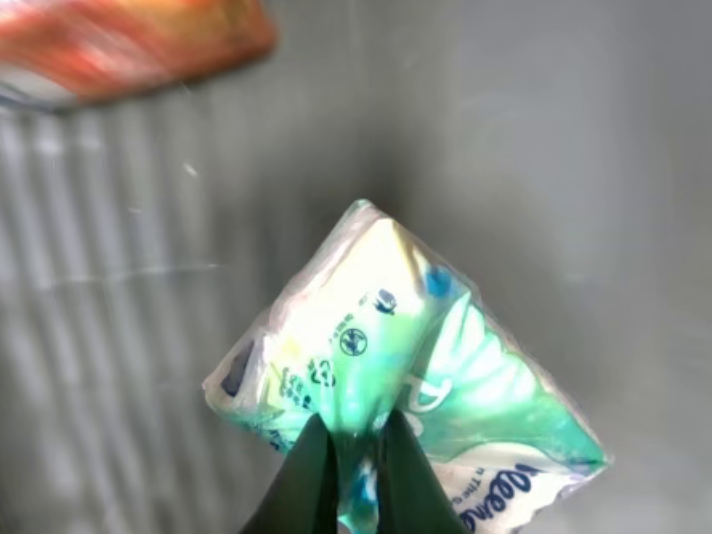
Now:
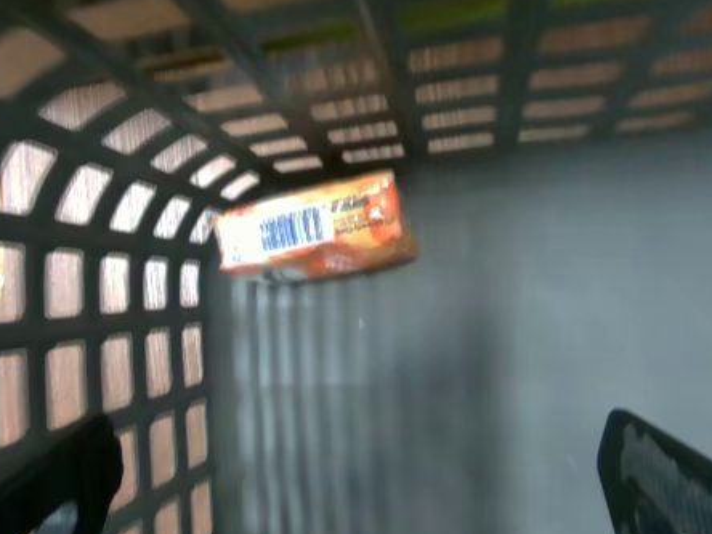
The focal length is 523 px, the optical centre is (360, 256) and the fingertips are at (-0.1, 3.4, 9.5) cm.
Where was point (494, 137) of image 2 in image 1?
out of view
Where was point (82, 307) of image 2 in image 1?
out of view
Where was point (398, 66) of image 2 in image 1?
out of view
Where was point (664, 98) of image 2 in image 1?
out of view
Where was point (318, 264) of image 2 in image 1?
[76, 60]
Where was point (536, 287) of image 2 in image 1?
[481, 95]
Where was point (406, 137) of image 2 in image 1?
out of view
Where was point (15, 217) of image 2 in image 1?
out of view
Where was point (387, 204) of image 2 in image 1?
out of view
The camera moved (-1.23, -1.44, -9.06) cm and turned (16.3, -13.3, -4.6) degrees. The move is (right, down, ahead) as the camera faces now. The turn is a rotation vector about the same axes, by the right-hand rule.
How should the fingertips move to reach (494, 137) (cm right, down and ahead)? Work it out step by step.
Same point in image 1: out of view, so can't triangulate
Estimated depth: about 20.6 cm
Right of the camera = (x - centre x) * depth / focal length = (494 - 360) * 20.6 / 523 = 5.3 cm
Down from the camera = (y - centre y) * depth / focal length = (137 - 256) * 20.6 / 523 = -4.7 cm
Offset = (right, down, depth) - fingertips = (5.3, -4.7, 20.6) - (-0.1, 3.4, 9.5) = (5.4, -8.1, 11.1) cm
Would closing now pinch that exact spot? no
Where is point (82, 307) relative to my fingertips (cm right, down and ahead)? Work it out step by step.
Same point in image 1: out of view, so can't triangulate
Estimated depth: about 17.5 cm
Right of the camera = (x - centre x) * depth / focal length = (82 - 360) * 17.5 / 523 = -9.3 cm
Down from the camera = (y - centre y) * depth / focal length = (307 - 256) * 17.5 / 523 = 1.7 cm
Offset = (right, down, depth) - fingertips = (-9.3, 1.7, 17.5) - (-0.1, 3.4, 9.5) = (-9.2, -1.7, 8.0) cm
Would closing now pinch that exact spot? no
